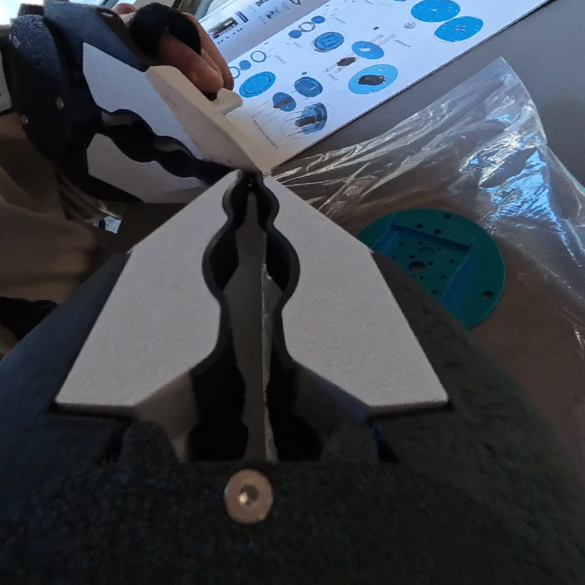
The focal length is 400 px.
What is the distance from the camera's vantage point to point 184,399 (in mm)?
71

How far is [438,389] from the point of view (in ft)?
0.237

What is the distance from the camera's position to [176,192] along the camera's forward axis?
0.163 m

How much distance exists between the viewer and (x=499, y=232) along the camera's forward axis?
21.4 cm

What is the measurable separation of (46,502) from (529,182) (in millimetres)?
235

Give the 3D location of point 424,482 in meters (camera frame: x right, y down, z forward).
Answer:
(0.016, 0.023, 0.058)

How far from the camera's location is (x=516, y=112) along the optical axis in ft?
0.727

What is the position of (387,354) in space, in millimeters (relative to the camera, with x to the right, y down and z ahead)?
(16, 10, 77)

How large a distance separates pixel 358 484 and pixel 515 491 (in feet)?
0.072

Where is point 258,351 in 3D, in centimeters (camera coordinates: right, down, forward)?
(-2.0, 2.8, 22.7)

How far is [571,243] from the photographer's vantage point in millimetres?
198

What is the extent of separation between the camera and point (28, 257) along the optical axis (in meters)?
0.270

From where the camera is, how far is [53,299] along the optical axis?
0.286 m

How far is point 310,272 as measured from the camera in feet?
0.299
